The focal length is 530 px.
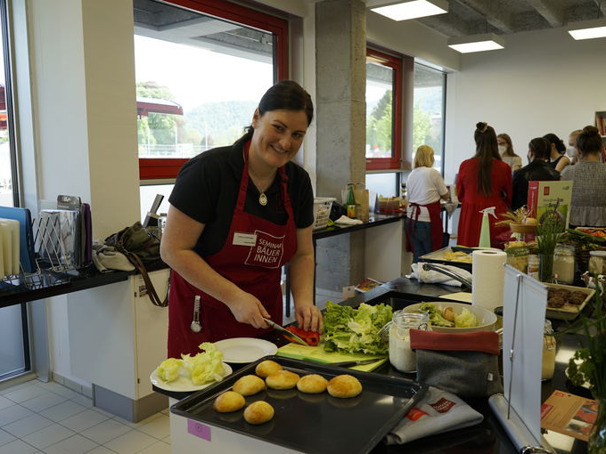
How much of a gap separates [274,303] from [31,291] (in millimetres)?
1123

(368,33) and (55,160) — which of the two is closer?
(55,160)

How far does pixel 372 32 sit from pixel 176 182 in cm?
484

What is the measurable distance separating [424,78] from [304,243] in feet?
22.2

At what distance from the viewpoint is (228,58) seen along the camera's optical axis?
462 centimetres

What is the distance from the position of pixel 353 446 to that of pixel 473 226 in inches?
164

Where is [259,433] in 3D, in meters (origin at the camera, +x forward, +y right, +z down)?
(1.01, -0.08, 0.39)

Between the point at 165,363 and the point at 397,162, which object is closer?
the point at 165,363

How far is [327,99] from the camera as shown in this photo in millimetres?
5216

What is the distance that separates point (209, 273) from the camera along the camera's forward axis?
1747mm

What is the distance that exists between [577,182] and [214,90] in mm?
3167

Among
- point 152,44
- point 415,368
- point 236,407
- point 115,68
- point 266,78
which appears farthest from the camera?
point 266,78

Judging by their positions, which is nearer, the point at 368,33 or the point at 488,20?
the point at 368,33

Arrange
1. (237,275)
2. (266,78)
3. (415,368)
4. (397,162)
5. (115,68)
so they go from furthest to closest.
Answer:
(397,162), (266,78), (115,68), (237,275), (415,368)

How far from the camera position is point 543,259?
2.15 metres

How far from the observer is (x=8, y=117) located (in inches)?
129

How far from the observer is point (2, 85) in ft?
10.6

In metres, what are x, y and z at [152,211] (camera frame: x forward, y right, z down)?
(3.18, -0.90, -0.09)

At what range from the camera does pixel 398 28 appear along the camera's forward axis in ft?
21.6

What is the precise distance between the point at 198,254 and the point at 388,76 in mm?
5670

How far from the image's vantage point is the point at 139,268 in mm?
2834

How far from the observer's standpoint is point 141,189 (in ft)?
13.0

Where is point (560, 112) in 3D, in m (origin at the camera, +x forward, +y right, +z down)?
(7.68, 3.78, -1.68)
